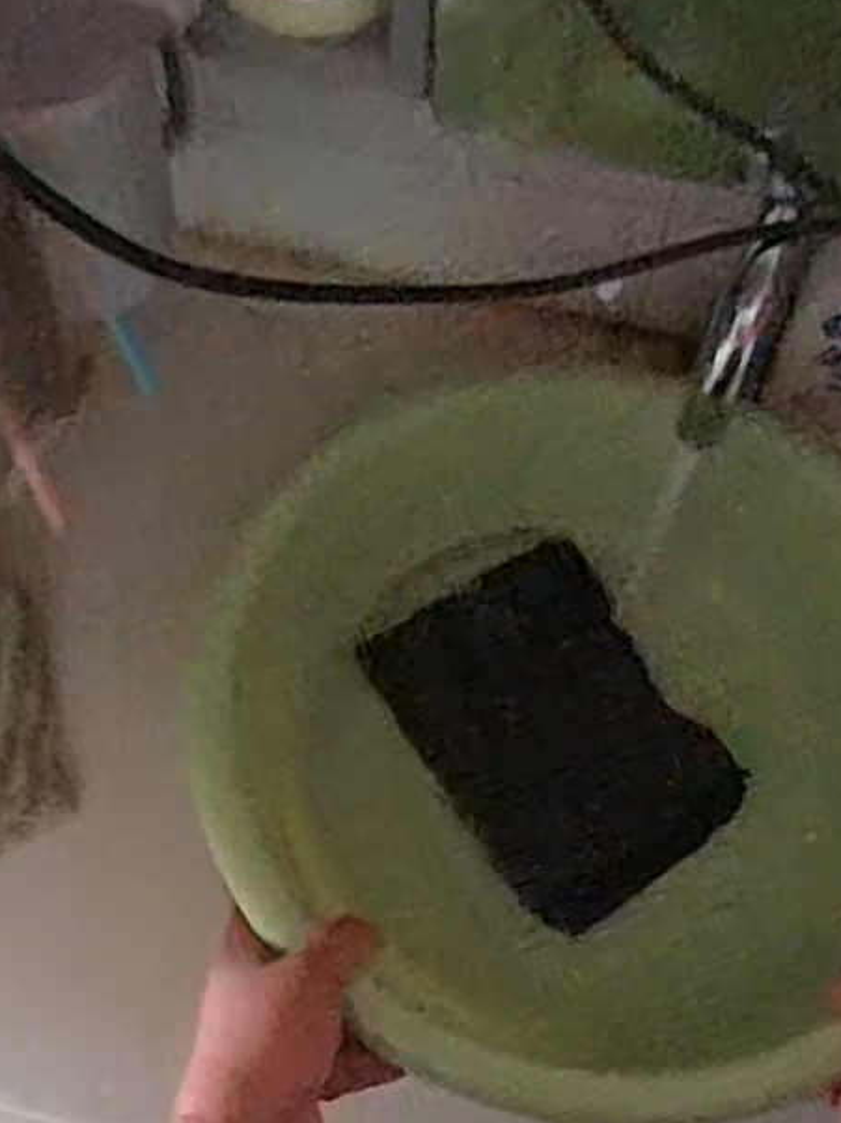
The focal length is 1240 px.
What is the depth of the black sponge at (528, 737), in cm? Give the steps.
Opposite edges: (445, 589), (661, 878)
Physical span ≈ 19.2 cm
Apparent span = √((661 − 445)² + (878 − 589)²) = 361 px
Distance from the camera = focal length × physical span / apparent span = 1240 × 19.2 / 361 = 66.0 cm
